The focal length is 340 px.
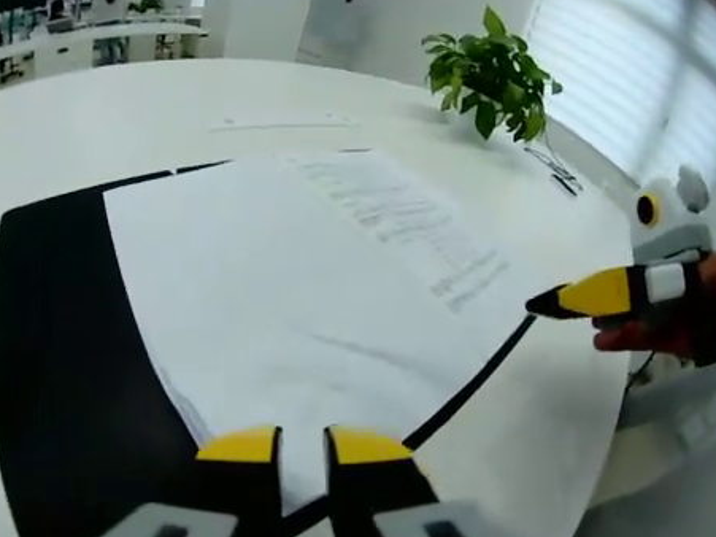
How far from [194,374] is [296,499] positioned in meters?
0.09

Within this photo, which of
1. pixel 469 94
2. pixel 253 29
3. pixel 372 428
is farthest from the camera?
pixel 253 29

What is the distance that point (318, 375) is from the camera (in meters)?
0.18

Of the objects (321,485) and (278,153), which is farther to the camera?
(278,153)

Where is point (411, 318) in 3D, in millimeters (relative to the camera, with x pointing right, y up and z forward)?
(39, -35, 235)

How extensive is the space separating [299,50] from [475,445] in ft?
13.10

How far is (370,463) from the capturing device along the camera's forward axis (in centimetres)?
8.4

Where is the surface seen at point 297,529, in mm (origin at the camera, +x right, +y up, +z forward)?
(-22, -122, 119)

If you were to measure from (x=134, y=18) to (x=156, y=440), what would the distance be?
16.682 feet

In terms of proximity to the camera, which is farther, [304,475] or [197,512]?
[304,475]

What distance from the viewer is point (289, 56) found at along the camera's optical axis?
8.522 ft

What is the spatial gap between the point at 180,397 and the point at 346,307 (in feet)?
0.40

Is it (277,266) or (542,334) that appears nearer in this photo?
(277,266)

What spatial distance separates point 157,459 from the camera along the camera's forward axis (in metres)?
0.12

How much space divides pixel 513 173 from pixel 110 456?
0.85 m

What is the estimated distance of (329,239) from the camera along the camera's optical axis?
27.5 cm

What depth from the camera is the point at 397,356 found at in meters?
0.21

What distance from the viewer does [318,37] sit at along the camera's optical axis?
9.513 feet

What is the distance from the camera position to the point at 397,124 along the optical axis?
0.67m

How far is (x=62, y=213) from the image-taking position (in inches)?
7.91

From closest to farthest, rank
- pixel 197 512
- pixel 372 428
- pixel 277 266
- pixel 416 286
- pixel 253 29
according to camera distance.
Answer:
pixel 197 512
pixel 372 428
pixel 277 266
pixel 416 286
pixel 253 29

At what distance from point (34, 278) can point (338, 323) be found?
0.724 ft

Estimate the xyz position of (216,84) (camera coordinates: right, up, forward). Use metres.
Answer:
(-0.275, 0.382, 0.569)
